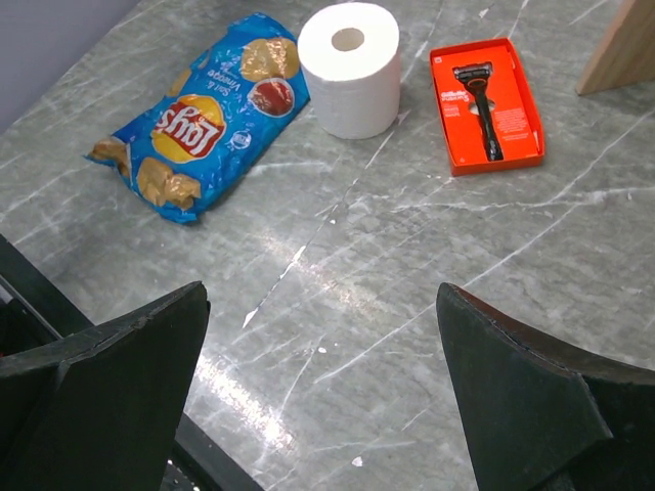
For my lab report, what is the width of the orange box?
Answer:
10.3 cm
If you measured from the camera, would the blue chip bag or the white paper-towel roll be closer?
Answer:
the white paper-towel roll
